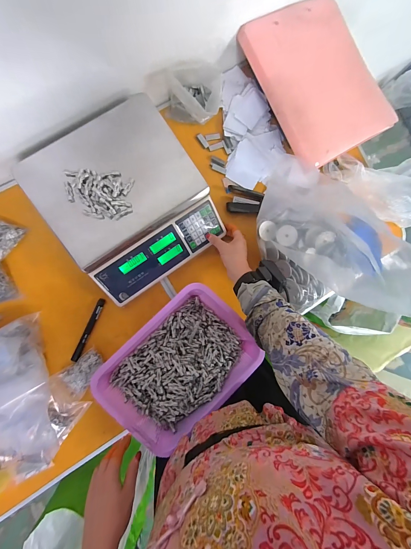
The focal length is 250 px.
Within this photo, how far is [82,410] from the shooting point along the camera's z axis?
1.726 ft

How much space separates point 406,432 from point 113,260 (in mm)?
468

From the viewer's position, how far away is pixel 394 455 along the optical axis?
190 mm

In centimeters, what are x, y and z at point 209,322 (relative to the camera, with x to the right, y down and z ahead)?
(1.0, 10.7, 54.1)

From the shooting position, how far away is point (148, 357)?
51.0cm

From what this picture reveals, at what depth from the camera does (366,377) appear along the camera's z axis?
273 millimetres

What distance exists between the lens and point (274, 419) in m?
0.393

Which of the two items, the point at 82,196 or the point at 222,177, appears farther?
the point at 222,177

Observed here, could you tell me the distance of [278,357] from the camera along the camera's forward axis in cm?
37.3

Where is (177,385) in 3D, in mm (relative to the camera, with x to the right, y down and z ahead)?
(-58, 229, 505)

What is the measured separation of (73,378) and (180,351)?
232mm

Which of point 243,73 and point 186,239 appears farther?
point 243,73

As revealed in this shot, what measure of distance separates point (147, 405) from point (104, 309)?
0.718ft

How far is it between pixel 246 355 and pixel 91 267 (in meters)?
0.368

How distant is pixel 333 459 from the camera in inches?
8.32

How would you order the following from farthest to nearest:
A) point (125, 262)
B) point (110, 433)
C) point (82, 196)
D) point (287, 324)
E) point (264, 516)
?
point (110, 433) → point (125, 262) → point (82, 196) → point (287, 324) → point (264, 516)

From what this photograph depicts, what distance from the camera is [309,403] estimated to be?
0.306m

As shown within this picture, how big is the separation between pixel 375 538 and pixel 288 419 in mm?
255

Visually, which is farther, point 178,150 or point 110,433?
point 110,433

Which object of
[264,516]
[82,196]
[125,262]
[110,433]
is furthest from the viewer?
[110,433]

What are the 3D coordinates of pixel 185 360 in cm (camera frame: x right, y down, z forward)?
(-4.2, 17.9, 51.4)

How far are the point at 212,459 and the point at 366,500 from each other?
17.8 centimetres

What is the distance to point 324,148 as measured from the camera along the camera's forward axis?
0.519m
